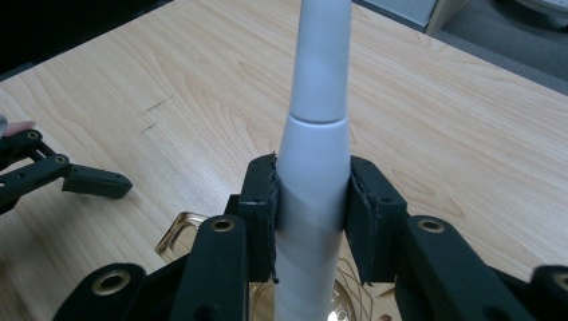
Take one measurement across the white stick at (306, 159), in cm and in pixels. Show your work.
True span ≈ 2.1 cm
Edge pixels: (279, 159), (349, 161)
Apparent span = √((349 − 279)² + (161 − 159)²) = 70 px
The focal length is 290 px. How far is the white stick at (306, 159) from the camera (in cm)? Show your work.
Depth = focal length × true span ÷ apparent span = 290 × 2.1 ÷ 70 = 8.7 cm
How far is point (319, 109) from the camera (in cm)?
7.7
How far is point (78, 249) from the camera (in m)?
0.205
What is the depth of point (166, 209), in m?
0.221
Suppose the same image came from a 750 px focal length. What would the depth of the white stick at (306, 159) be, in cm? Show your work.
Depth = focal length × true span ÷ apparent span = 750 × 2.1 ÷ 70 = 22.5 cm
